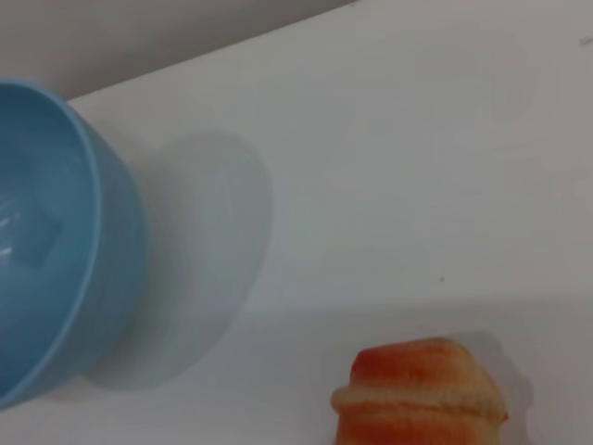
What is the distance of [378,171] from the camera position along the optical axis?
29.2cm

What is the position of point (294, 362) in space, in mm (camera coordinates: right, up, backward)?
(-4, -67, -269)

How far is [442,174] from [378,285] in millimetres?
63

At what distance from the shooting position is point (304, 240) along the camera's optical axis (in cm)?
29.5

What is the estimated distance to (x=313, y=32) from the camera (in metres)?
0.363

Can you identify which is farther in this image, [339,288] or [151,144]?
[151,144]

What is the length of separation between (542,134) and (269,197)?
0.474 feet

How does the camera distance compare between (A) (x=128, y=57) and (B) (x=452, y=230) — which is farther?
(A) (x=128, y=57)

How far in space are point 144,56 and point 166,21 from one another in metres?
0.044

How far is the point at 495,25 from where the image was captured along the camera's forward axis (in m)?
0.302

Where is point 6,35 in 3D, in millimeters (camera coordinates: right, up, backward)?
(-217, 138, -414)

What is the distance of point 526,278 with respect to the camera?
23.7 centimetres

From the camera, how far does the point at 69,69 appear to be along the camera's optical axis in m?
0.451

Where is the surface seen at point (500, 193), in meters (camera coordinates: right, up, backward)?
(0.090, 0.014, -0.257)

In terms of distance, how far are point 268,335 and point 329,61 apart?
0.172 m

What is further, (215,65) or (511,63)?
(215,65)

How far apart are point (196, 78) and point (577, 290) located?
0.286 m

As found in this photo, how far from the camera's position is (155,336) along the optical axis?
0.314 m

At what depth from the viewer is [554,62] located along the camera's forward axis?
276mm

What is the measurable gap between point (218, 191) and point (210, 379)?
11.2 cm

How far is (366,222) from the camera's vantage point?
0.282 meters
